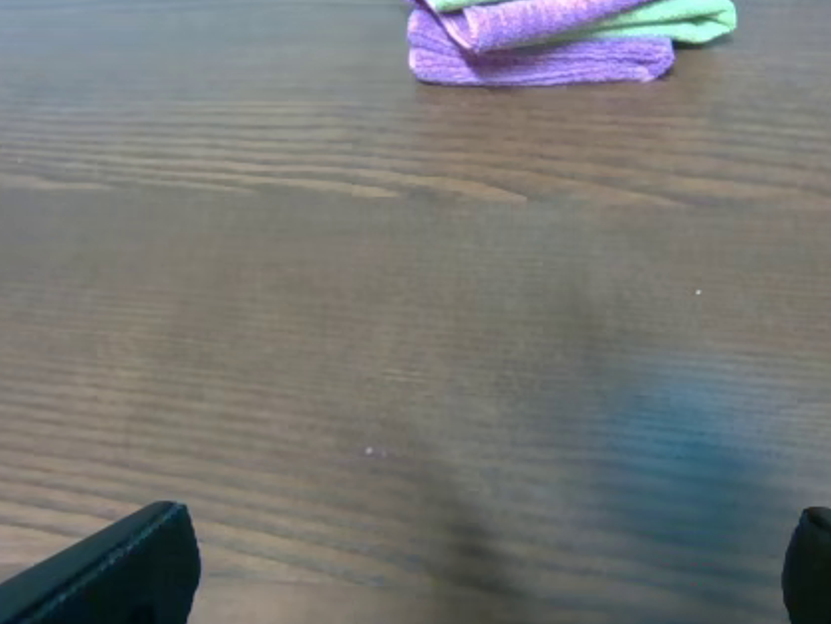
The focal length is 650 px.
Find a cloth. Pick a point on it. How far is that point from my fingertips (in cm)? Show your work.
Where the fingertips would meet: at (476, 539), depth ~ 9.5 cm
Cloth: at (631, 58), depth ~ 35.9 cm
Forward = object depth - fingertip depth = 35.9 - 9.5 = 26.4 cm
Right of the fingertips ~ 8.3 cm
Down from the fingertips ~ -17.4 cm
Straight-line distance = sqrt(forward**2 + right**2 + down**2) = sqrt(26.4**2 + 8.3**2 + (-17.4)**2) = 32.7 cm
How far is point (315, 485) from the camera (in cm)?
22.6
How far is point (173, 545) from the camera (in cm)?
9.3
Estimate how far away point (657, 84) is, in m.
0.36
